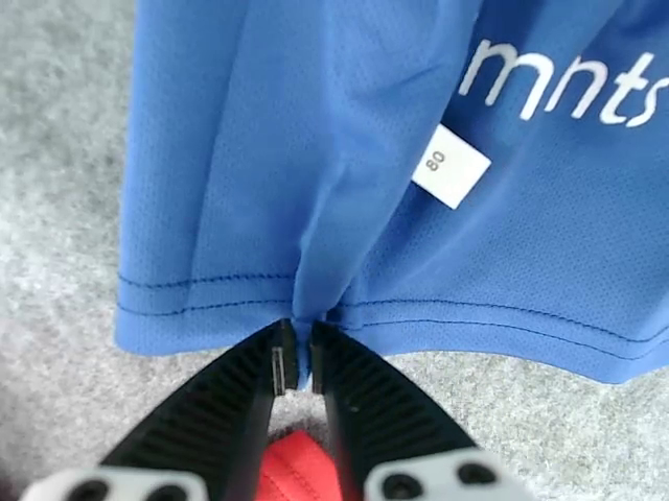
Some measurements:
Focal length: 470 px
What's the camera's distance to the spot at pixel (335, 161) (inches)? 4.8in
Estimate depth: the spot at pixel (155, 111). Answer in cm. 10.5cm
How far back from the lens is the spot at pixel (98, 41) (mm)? 115mm
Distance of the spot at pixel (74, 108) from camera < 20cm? Yes
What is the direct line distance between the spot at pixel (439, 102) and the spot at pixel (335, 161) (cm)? 2.9cm
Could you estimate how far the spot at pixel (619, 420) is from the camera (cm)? 21.1cm
